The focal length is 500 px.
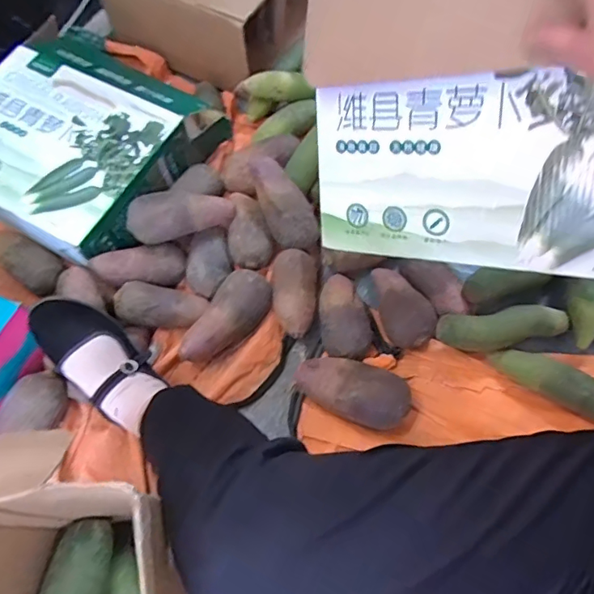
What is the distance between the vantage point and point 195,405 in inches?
22.50

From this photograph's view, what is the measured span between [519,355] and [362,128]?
421 millimetres

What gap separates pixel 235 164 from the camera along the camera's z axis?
34.53 inches

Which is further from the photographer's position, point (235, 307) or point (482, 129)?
point (235, 307)

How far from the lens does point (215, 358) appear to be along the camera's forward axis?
2.511 ft

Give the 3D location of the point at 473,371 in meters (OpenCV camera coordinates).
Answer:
(0.265, 0.113, 0.755)

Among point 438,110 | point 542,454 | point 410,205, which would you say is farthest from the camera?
point 410,205

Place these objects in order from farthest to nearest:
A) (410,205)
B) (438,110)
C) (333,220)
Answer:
(333,220) > (410,205) > (438,110)

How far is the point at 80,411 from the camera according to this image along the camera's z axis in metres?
0.742

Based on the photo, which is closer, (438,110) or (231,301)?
(438,110)

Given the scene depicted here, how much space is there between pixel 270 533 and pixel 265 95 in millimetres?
842

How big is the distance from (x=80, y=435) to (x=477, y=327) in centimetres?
58.6

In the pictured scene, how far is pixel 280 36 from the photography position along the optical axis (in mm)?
1109

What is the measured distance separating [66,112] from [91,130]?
0.205 ft

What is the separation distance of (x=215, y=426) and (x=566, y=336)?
545mm

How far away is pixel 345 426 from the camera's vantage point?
2.349 ft

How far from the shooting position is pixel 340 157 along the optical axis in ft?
1.806

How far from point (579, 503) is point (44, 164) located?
0.818 meters

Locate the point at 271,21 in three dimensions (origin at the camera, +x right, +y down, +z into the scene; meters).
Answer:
(-0.053, -0.568, 1.034)

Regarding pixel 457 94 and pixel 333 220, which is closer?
pixel 457 94

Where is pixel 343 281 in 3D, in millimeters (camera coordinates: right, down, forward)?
(72, -25, 780)

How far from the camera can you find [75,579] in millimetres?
438

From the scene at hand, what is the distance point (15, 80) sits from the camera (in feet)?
2.846
